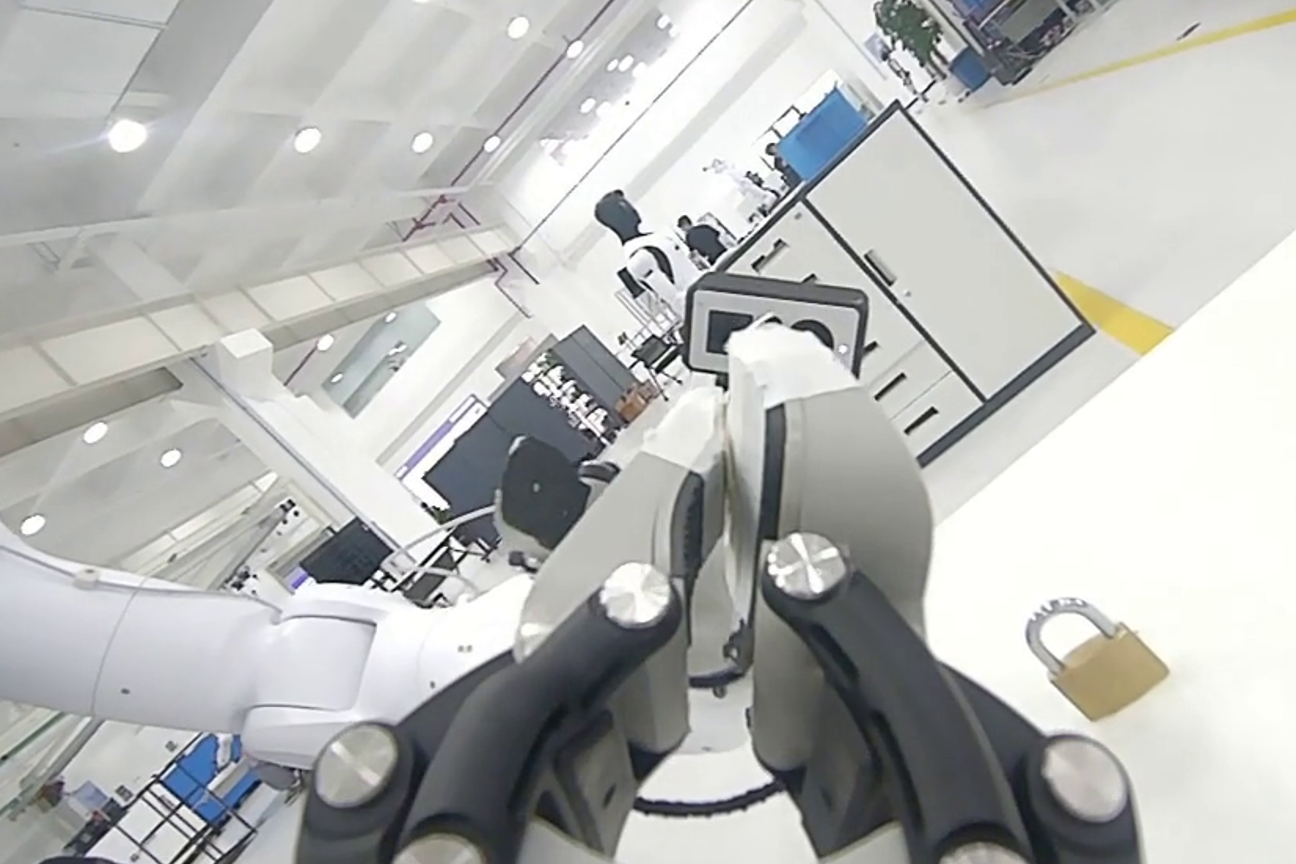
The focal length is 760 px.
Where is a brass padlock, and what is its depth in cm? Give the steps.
Position in the image: (1108, 671)
Endpoints: (1057, 688), (1120, 625)
Size in pixels = √((1120 − 1057)² + (688 − 625)²) = 89 px
Actual size ≈ 4.1 cm
Depth = focal length × actual size / size in pixels = 760 × 4.1 / 89 = 35.0 cm
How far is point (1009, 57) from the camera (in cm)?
493.9
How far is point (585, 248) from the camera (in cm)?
533.0
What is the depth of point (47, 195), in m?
3.257
